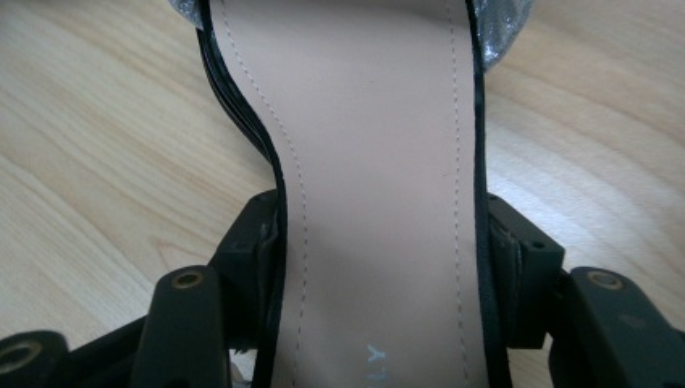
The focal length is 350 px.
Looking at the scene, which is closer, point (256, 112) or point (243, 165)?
point (256, 112)

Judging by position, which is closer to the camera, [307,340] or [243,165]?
[307,340]

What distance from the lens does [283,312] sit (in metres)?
0.074

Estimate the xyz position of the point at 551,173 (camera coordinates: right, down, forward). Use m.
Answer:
(0.076, -0.007, 0.125)

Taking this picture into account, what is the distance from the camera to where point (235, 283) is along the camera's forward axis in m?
0.069

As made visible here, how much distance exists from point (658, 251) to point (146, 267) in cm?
18.9

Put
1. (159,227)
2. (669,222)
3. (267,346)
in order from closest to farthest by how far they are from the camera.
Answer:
(267,346), (669,222), (159,227)

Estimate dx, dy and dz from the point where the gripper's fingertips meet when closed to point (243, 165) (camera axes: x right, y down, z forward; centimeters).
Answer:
(-4.9, -2.0, 3.2)

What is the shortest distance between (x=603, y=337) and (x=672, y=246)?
0.095 m

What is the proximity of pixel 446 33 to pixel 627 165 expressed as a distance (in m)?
0.088

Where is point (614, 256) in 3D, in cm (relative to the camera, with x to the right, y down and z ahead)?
(9.3, 2.1, 11.8)

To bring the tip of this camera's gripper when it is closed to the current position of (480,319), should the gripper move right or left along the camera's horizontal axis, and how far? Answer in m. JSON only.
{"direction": "right", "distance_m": 0.020}

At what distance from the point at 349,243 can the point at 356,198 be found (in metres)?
0.010

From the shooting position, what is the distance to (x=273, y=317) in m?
0.074

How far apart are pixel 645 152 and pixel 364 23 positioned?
0.360 ft

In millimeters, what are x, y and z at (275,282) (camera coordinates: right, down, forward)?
(-14, 19, 76)

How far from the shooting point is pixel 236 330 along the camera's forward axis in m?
0.072

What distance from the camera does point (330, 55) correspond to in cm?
8.6

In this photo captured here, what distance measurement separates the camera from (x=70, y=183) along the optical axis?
15.6cm

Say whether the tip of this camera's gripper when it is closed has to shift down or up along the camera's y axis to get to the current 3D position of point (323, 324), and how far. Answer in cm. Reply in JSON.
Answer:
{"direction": "down", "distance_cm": 1.9}

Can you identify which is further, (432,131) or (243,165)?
(243,165)

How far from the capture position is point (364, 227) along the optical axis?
0.078m

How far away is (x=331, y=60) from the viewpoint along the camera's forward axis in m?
0.086

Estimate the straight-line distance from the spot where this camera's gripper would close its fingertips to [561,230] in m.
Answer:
0.069

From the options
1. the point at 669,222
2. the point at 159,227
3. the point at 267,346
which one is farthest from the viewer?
the point at 159,227

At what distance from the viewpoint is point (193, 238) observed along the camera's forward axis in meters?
0.143

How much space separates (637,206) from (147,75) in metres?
0.202
